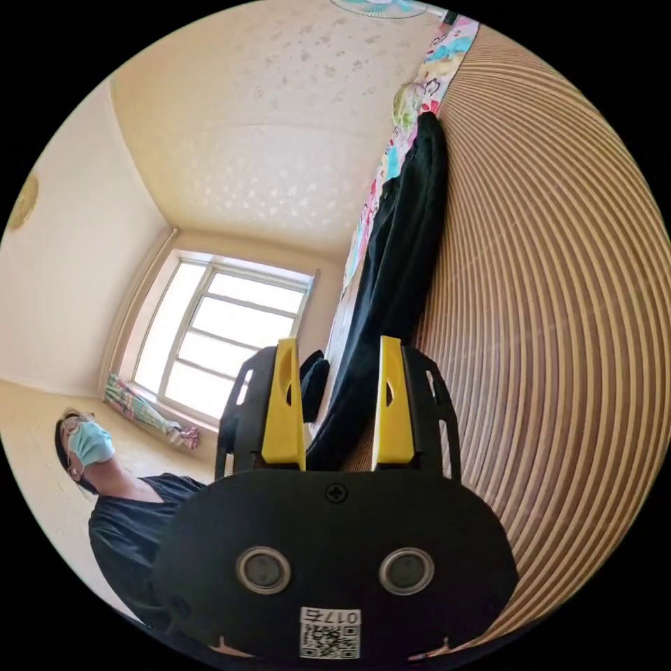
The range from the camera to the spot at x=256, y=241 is 2.12 m.
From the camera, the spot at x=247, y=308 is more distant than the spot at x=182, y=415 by 0.52 m.
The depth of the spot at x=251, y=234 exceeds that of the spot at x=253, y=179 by 0.75 m.
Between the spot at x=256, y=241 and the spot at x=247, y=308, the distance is 0.85 m.
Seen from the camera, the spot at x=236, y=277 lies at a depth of 2.26 m.
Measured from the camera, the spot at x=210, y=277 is 2.19 m away.
